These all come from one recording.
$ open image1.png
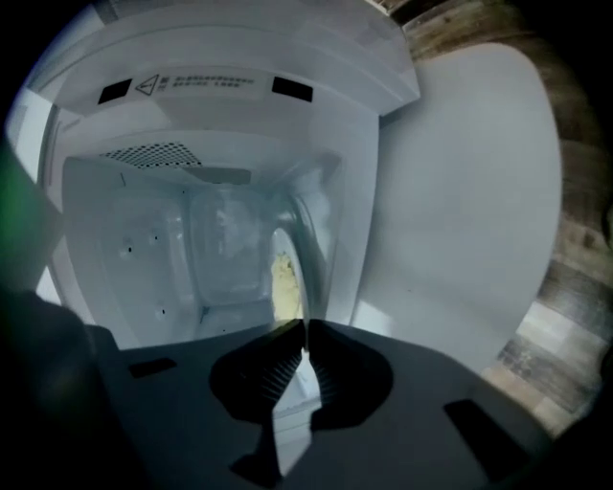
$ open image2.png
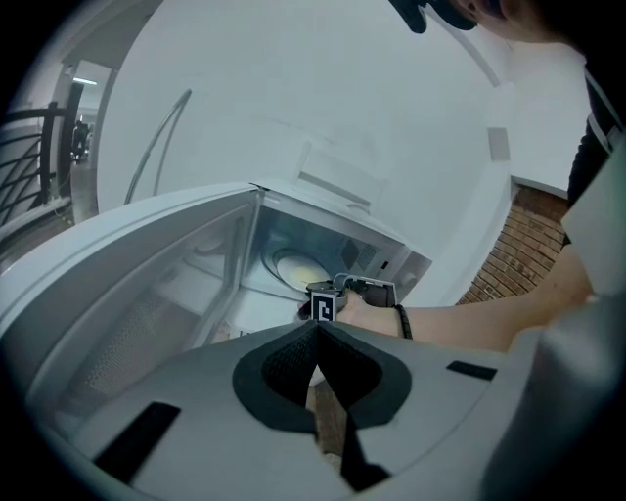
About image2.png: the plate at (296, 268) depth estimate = 450 millimeters
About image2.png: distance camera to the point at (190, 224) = 93 millimeters
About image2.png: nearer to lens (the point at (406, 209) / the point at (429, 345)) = the point at (429, 345)
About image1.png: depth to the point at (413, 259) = 99 millimeters
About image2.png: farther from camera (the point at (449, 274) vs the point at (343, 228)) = the point at (449, 274)
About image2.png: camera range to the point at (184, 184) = 477 millimeters
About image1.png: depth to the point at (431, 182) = 81 millimeters
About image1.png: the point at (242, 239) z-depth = 274 millimeters
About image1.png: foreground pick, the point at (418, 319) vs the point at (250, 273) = the point at (418, 319)
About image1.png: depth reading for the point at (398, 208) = 106 millimeters
